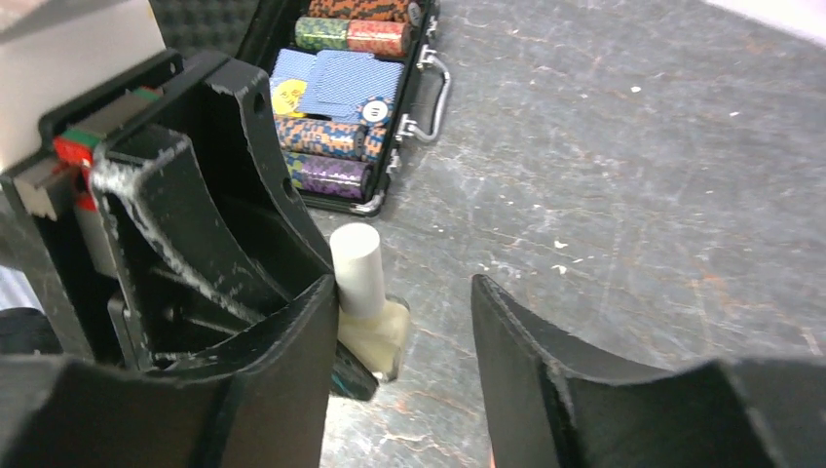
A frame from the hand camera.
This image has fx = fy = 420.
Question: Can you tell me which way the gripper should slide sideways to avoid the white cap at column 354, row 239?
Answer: Right.

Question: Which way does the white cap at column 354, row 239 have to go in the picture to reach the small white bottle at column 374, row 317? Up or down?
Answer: Down.

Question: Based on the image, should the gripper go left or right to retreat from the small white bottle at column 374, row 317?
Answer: Right.

